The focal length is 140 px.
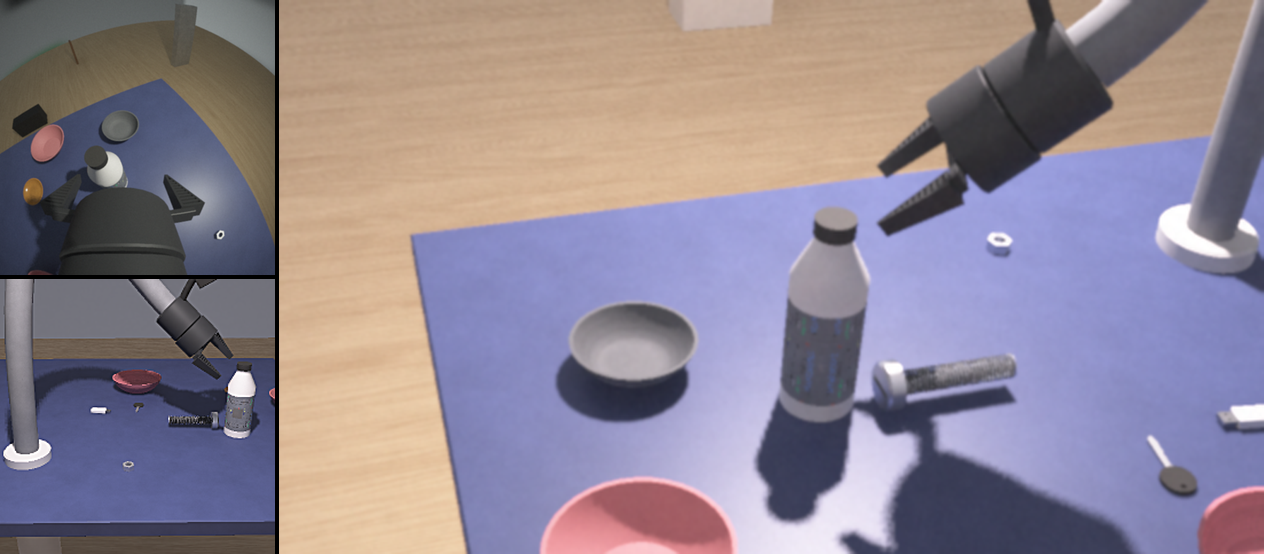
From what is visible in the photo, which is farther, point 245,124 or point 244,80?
point 244,80

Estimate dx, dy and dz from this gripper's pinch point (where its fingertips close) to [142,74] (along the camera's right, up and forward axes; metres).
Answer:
(0.101, 0.966, 1.717)

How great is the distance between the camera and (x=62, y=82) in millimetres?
1906

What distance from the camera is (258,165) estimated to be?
1123 millimetres

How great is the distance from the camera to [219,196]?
277 millimetres

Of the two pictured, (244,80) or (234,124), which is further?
(244,80)

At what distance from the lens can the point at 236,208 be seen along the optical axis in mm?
256

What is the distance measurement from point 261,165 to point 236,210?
146.3cm

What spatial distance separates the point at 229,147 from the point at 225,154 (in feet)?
3.89

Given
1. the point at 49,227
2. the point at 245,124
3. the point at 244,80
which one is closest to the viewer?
the point at 49,227

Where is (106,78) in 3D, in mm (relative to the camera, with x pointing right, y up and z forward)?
(-443, 868, 1863)

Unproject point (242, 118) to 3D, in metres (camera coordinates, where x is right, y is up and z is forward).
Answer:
(1.377, 0.245, 1.443)

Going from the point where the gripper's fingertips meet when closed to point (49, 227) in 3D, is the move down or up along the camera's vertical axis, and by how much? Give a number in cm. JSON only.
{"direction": "down", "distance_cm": 17.5}

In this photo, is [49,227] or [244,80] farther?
[244,80]

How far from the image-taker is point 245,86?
1780 mm

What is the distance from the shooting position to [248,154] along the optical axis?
1.20m

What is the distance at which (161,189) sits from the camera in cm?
29.6

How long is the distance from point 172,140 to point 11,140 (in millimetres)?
2124

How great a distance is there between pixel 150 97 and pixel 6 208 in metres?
0.59

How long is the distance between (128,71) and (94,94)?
646mm

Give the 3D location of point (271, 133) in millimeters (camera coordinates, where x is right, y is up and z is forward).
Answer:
(1908, 51, 1314)

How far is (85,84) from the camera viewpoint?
182.1 centimetres

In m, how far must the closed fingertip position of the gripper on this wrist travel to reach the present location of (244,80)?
2.84

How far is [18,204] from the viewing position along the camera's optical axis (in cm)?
26.2

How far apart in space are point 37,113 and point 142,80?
1.40 metres

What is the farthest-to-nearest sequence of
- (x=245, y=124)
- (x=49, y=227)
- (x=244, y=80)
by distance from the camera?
(x=244, y=80) → (x=245, y=124) → (x=49, y=227)
